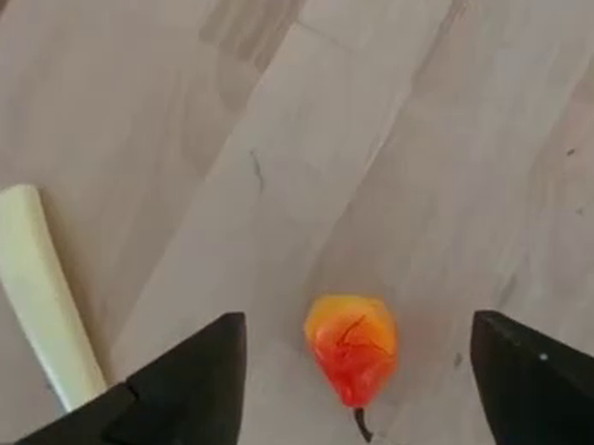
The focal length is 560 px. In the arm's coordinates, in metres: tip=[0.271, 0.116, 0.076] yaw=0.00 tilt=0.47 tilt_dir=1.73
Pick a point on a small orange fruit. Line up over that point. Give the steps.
Small orange fruit: pixel (351, 348)
Going straight down, the gripper lands at: (355, 323)
Gap right in the image ≈ -0.001 m
Gap up in the image ≈ -0.007 m
Image right, in the arm's axes = (cos(yaw), sin(yaw)) = (cos(0.00), sin(0.00)) = (1.000, 0.000)
Image up, in the arm's axes = (-sin(yaw), cos(yaw)) = (0.000, 1.000)
Move = gap right · image right + gap up · image up = -0.001 · (1.000, 0.000) + (-0.007) · (0.000, 1.000) = (-0.001, -0.007) m
Target = tip + move = (0.271, 0.116) + (-0.001, -0.007) = (0.270, 0.109) m
Length of the move = √((-0.001)² + (-0.007)²) = 0.007 m
Lined up to begin with (within 0.02 m)? 0.007 < 0.02, so yes
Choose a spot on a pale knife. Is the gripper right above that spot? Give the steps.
Pale knife: pixel (41, 298)
Going straight down, the gripper lands at: (355, 323)
Gap right in the image ≈ -0.103 m
Gap up in the image ≈ 0.007 m
Image right, in the arm's axes = (cos(yaw), sin(yaw)) = (cos(0.00), sin(0.00)) = (1.000, 0.000)
Image up, in the arm's axes = (-sin(yaw), cos(yaw)) = (0.000, 1.000)
Move = gap right · image right + gap up · image up = -0.103 · (1.000, 0.000) + 0.007 · (0.000, 1.000) = (-0.103, 0.007) m
Target = tip + move = (0.271, 0.116) + (-0.103, 0.007) = (0.168, 0.123) m
Length of the move = √((-0.103)² + 0.007²) = 0.103 m
Lined up (within 0.02 m)? 0.103 ≥ 0.02, so no
